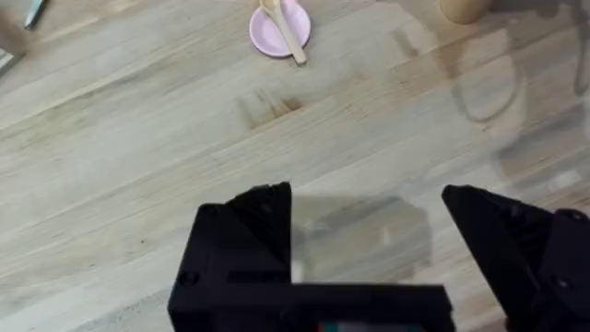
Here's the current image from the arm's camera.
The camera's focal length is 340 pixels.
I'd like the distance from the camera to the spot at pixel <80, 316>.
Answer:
about 408 millimetres
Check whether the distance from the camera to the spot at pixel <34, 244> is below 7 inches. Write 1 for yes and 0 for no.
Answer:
0
